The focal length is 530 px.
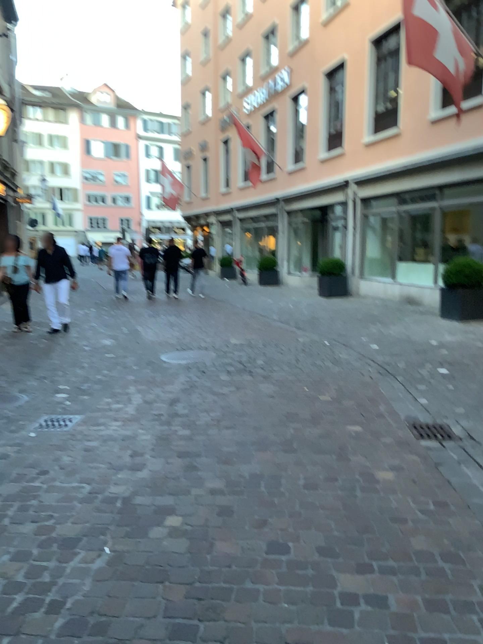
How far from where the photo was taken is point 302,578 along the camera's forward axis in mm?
2133

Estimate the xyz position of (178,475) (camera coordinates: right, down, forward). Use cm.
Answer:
(-36, 94, 313)

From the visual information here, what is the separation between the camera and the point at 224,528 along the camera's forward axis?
100 inches

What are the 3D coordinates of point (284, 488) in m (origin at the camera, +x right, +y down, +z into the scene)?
(0.24, 0.97, 2.99)

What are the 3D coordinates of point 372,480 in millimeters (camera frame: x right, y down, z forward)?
(764, 960, 3100)

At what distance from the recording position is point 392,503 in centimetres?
282

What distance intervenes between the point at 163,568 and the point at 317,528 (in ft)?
2.51

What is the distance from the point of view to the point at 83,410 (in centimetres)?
449

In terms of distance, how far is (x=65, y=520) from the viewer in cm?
262

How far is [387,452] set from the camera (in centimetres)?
356

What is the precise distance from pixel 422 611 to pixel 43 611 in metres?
1.37

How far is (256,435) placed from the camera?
3830mm

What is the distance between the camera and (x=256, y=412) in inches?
169

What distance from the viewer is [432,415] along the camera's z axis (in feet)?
14.1

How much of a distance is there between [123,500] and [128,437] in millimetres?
987

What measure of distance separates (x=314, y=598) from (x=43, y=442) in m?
2.42

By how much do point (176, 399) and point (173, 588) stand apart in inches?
103
